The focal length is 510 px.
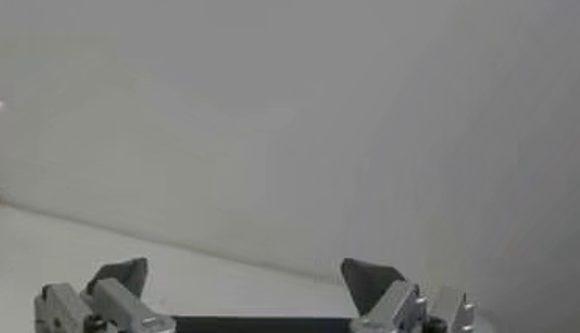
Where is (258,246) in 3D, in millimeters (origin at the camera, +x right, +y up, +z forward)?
(-39, -93, 605)

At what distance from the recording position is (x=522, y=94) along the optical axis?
0.545m

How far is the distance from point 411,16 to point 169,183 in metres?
0.321

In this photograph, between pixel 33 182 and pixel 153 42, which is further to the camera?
pixel 33 182

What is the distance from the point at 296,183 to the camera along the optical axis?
1.914ft

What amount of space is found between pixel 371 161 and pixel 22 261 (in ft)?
1.250

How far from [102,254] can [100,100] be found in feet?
0.577

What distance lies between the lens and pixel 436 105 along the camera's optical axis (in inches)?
21.76

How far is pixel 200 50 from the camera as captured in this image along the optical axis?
0.553 metres

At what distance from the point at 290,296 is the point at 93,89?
1.057ft

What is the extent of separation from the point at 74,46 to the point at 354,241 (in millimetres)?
391

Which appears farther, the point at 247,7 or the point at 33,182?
the point at 33,182

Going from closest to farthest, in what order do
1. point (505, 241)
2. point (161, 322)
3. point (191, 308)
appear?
1. point (161, 322)
2. point (191, 308)
3. point (505, 241)

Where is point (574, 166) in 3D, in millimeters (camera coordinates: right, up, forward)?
(286, 1, 561)

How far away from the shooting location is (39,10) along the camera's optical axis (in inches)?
21.71

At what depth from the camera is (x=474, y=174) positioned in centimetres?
56.9

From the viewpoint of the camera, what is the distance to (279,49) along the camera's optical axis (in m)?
0.547

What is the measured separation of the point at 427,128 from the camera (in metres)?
0.560

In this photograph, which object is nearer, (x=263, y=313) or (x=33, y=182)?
(x=263, y=313)

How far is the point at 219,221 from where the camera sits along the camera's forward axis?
0.600m

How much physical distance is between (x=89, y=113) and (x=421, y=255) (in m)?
0.412

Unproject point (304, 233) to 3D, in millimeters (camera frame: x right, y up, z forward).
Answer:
(14, -77, 598)

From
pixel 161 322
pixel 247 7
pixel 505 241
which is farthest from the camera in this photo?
pixel 505 241
